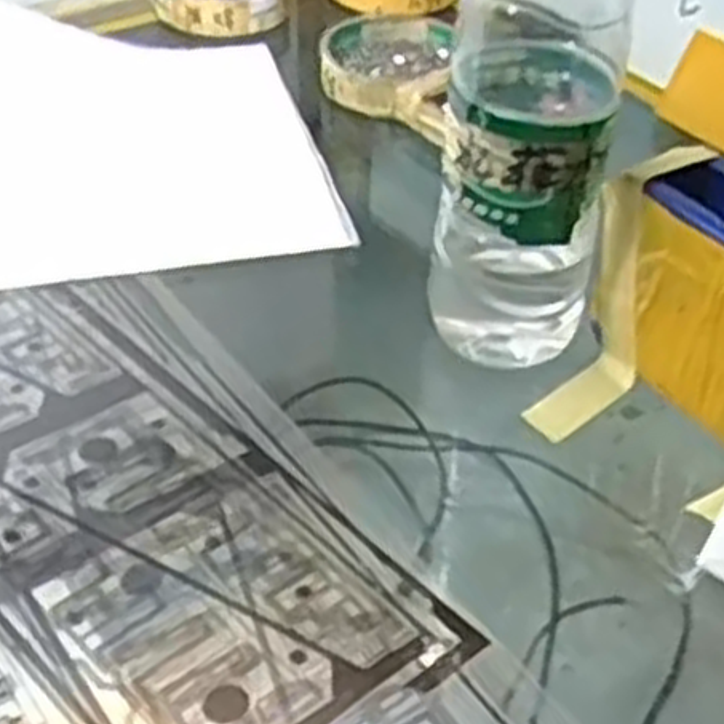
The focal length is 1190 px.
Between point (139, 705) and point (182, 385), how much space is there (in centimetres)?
14.8

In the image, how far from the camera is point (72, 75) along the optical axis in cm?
62.8

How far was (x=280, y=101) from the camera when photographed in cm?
65.8

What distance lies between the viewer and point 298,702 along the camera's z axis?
0.36 metres

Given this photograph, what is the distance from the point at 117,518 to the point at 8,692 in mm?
74

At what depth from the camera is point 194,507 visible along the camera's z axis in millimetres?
418

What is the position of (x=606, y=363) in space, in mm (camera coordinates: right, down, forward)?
(101, 1, 484)

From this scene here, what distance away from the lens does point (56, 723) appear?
0.35 metres

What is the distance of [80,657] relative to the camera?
0.37m

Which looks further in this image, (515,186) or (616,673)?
(616,673)

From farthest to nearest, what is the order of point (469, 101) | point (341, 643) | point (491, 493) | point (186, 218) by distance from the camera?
point (491, 493) > point (186, 218) > point (469, 101) > point (341, 643)

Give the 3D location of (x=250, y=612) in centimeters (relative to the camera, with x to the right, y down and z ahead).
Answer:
(-3.6, 8.0, 38.2)

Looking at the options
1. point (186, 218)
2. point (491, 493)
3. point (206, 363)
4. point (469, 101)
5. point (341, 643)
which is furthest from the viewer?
point (491, 493)

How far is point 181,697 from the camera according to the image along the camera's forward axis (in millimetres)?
358

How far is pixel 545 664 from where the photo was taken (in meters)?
0.58

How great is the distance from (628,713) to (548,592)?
79mm

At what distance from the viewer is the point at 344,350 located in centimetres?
109.2

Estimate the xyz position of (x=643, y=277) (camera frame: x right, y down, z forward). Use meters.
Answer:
(0.109, -0.033, 0.455)

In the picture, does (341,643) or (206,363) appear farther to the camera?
(206,363)

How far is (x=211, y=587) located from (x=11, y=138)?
28.9 centimetres

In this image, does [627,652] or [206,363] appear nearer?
[206,363]

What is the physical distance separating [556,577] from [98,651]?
0.32m

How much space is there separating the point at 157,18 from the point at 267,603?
18.55 inches
